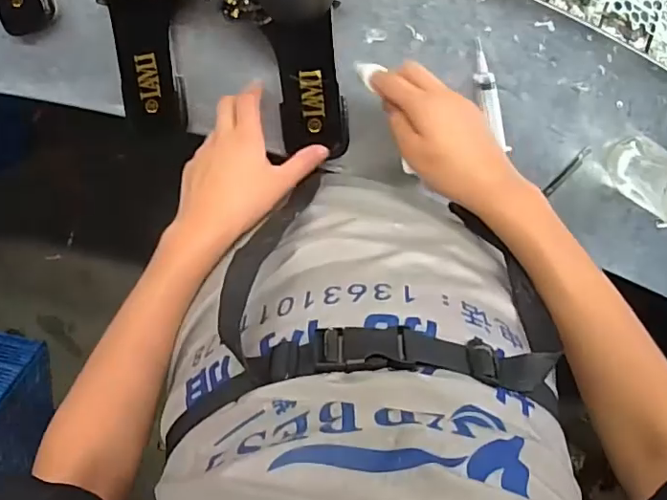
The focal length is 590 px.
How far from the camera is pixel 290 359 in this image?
13.36 inches

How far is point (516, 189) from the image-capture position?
439mm

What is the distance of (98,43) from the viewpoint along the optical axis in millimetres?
544

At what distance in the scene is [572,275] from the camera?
412 mm

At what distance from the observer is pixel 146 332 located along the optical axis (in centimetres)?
41.1

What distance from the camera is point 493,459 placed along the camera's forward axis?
26.2 centimetres

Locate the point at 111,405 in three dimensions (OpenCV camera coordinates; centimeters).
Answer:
(-15.0, 10.4, 36.8)

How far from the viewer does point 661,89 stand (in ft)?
1.823

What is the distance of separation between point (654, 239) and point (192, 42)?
55.1 centimetres

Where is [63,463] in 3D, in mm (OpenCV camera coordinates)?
(-177, 139, 340)

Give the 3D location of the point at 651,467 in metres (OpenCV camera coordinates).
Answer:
(0.230, 0.141, 0.351)

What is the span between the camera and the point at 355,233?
439mm

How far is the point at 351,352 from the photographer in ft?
1.078
